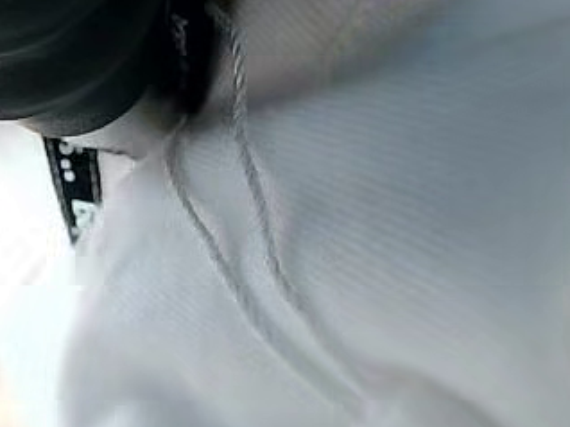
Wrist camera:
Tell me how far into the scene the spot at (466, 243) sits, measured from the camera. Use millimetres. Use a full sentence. In this image, the depth of the spot at (466, 243) is roughly 82 mm.
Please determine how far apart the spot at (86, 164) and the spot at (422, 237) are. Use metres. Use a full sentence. The Euclidean distance from the spot at (86, 164) to the spot at (422, 237) measures 0.060 m.
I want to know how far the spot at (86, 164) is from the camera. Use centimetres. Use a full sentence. Along the camera's viewing axis, the spot at (86, 164) is 10.2 cm out.
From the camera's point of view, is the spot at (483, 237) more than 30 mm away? yes
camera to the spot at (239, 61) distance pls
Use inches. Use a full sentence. The distance from the camera to the spot at (239, 61) is 2.9 in.
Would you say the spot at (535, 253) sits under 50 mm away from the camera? no
